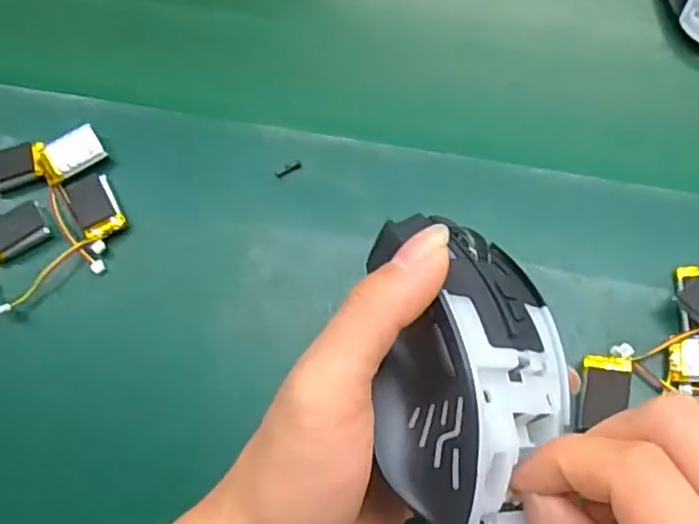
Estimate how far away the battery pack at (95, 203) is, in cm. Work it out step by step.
Edges: (81, 178), (108, 237)
Real size ≈ 3.2 cm
Apparent size = sqrt((108 - 81)^2 + (237 - 178)^2) = 65 px
Focal length ≈ 640 px
Depth = focal length * real size / apparent size = 640 * 3.2 / 65 = 31.5 cm
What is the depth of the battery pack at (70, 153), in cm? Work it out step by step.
Edges: (42, 169), (99, 139)
Real size ≈ 3.3 cm
Apparent size = sqrt((99 - 42)^2 + (169 - 139)^2) = 64 px
Depth = focal length * real size / apparent size = 640 * 3.3 / 64 = 33.0 cm
